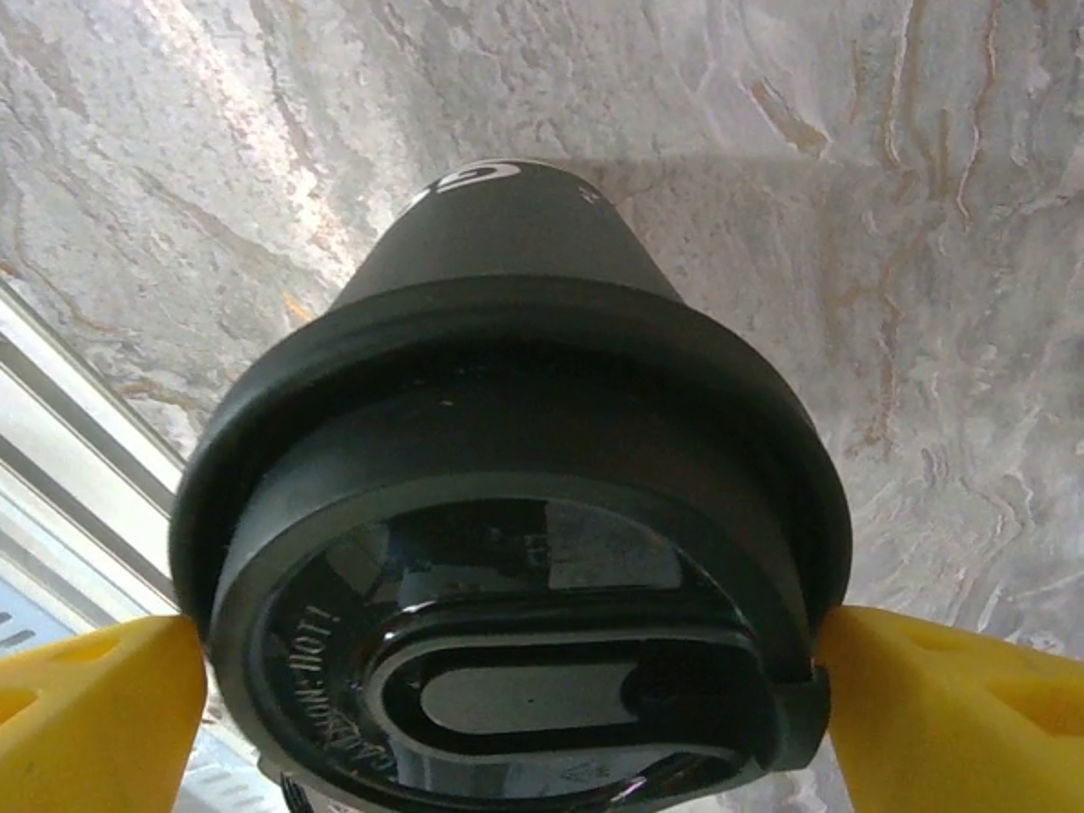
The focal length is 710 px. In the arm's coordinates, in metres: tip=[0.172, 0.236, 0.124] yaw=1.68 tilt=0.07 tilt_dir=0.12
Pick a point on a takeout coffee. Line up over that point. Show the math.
Takeout coffee: pixel (520, 487)
Where the gripper would land: (511, 645)
Offset right in the picture: about 0.001 m
Offset up in the picture: about 0.034 m
Picture right, in the arm's axes = (cos(yaw), sin(yaw)) = (cos(1.68), sin(1.68)) = (-0.109, 0.994)
Picture up, in the arm's axes = (-sin(yaw), cos(yaw)) = (-0.994, -0.109)
Move = offset right * picture right + offset up * picture up = 0.001 * (-0.109, 0.994) + 0.034 * (-0.994, -0.109) = (-0.034, -0.003) m
New position = tip + move = (0.172, 0.236) + (-0.034, -0.003) = (0.138, 0.233) m
Distance to move = sqrt((-0.034)^2 + (-0.003)^2) = 0.034 m
Lined up before the move (within 0.02 m)? 0.034 >= 0.02, so no
